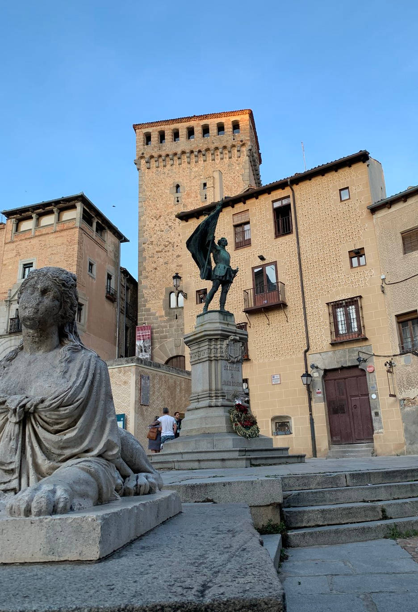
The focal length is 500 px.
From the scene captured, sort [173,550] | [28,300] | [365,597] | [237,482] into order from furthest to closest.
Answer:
1. [237,482]
2. [28,300]
3. [365,597]
4. [173,550]

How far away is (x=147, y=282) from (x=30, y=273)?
27.6 metres

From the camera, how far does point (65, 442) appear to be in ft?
8.56

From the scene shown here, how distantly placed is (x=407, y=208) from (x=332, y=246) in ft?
10.8

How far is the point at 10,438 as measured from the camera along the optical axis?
2.61 meters

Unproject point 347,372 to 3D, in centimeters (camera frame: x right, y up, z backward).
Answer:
(528, -254, -1911)

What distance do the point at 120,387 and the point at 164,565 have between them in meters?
18.1

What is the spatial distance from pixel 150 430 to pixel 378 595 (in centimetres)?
1114

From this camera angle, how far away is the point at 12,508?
1.94m

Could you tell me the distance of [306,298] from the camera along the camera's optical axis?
20875mm

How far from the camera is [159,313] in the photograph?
29.3 metres

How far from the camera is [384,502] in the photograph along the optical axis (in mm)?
4617

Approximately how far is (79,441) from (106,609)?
1406 mm

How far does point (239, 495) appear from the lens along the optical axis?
4.02m

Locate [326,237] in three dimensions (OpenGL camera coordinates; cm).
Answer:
(496, 290, -2106)

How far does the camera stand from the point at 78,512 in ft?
6.75

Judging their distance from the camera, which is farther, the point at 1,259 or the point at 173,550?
the point at 1,259

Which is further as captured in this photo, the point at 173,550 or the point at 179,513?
the point at 179,513

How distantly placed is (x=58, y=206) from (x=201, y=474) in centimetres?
2434

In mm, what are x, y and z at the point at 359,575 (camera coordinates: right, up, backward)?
(870, -1555, -2887)

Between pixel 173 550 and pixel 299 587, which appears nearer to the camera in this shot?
pixel 173 550

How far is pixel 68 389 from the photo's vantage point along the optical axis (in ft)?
8.70

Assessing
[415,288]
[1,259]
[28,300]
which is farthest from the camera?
[1,259]
